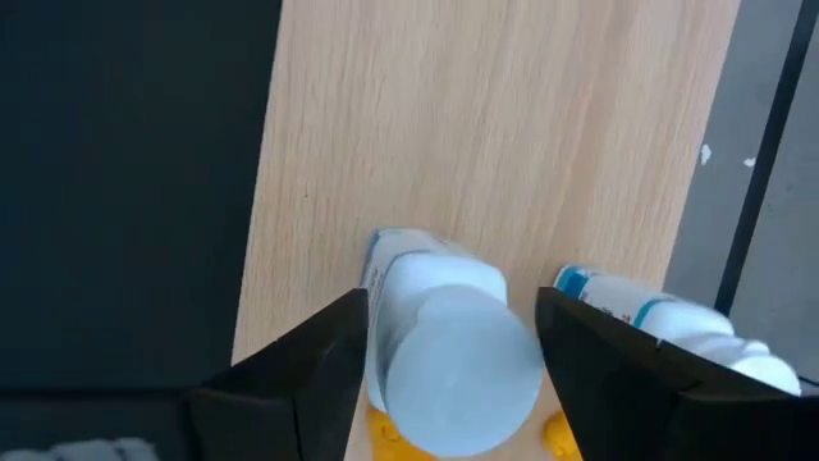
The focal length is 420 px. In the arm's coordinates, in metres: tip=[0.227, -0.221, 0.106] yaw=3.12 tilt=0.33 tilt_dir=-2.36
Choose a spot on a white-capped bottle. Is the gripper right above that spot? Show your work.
White-capped bottle: pixel (454, 359)
Where the gripper would land: (451, 303)
Error right in the image ~ -0.008 m
Error up in the image ~ -0.004 m
Image right, in the arm's axes = (cos(yaw), sin(yaw)) = (cos(3.12), sin(3.12)) = (-1.000, 0.022)
Image up, in the arm's axes = (-sin(yaw), cos(yaw)) = (-0.022, -1.000)
Move = error right * image right + error up * image up = -0.008 * (-1.000, 0.022) + (-0.004) * (-0.022, -1.000) = (0.008, 0.004) m
New position = tip + move = (0.227, -0.221) + (0.008, 0.004) = (0.235, -0.217) m
Distance to move = sqrt(0.008**2 + 0.004**2) = 0.009 m
Lined up (within 0.02 m)? 0.009 < 0.02, so yes
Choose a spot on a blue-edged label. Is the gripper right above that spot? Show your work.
Blue-edged label: pixel (614, 295)
Where the gripper would land: (451, 303)
Error right in the image ~ 0.074 m
Error up in the image ~ -0.010 m
Image right, in the arm's axes = (cos(yaw), sin(yaw)) = (cos(3.12), sin(3.12)) = (-1.000, 0.022)
Image up, in the arm's axes = (-sin(yaw), cos(yaw)) = (-0.022, -1.000)
Move = error right * image right + error up * image up = 0.074 * (-1.000, 0.022) + (-0.010) * (-0.022, -1.000) = (-0.074, 0.012) m
New position = tip + move = (0.227, -0.221) + (-0.074, 0.012) = (0.153, -0.209) m
Distance to move = sqrt((-0.074)**2 + 0.012**2) = 0.075 m
Lined up (within 0.02 m)? 0.075 >= 0.02, so no
